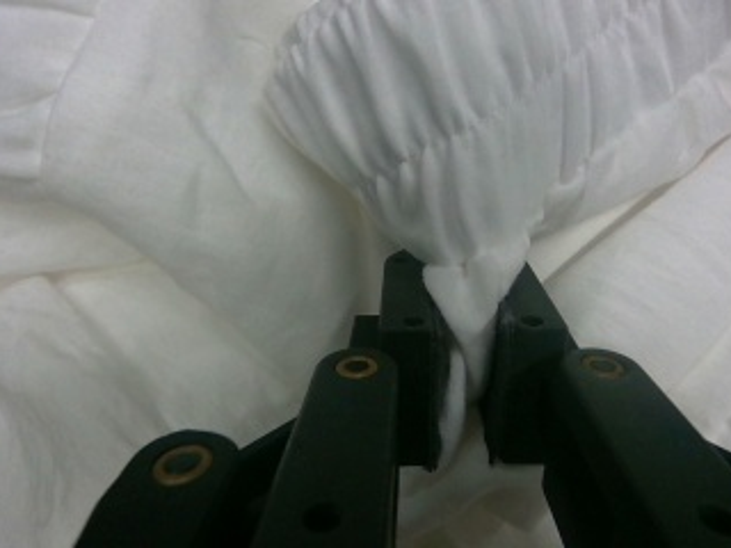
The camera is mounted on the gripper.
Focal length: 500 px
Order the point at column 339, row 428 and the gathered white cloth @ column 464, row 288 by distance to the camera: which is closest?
The point at column 339, row 428
